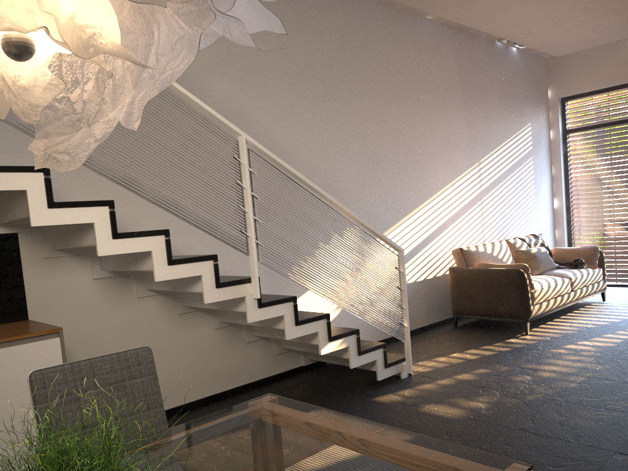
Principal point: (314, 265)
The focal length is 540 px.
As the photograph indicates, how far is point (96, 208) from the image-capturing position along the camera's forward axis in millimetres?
2734

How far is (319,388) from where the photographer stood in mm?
4366

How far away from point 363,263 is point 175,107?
69.3 inches

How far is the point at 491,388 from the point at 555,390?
435 millimetres

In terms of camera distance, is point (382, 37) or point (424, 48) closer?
point (382, 37)

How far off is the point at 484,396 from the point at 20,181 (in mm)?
3182

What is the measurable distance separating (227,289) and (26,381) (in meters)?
1.16

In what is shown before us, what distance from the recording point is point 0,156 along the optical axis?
324 centimetres

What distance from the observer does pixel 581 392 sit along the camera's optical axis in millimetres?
3759

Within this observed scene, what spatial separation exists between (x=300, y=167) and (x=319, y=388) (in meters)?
1.94

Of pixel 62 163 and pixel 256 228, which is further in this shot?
pixel 256 228

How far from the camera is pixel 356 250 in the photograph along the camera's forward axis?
3.98m

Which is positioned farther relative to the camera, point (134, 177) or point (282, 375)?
point (282, 375)

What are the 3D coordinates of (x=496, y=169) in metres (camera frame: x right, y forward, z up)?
(2.44, 7.27, 1.28)

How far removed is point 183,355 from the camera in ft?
13.3

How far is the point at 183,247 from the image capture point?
160 inches

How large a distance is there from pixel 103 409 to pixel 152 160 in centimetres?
145

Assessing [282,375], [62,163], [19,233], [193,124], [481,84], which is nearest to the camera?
[62,163]

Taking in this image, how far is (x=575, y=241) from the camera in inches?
334

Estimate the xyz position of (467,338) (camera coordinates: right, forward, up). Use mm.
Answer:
(1598, 5648, -758)

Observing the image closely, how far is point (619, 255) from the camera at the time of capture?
26.5 ft

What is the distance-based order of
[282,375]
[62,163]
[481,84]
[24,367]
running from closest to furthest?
[62,163] < [24,367] < [282,375] < [481,84]

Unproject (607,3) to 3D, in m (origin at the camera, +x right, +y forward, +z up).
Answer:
(3.18, 5.88, 2.84)
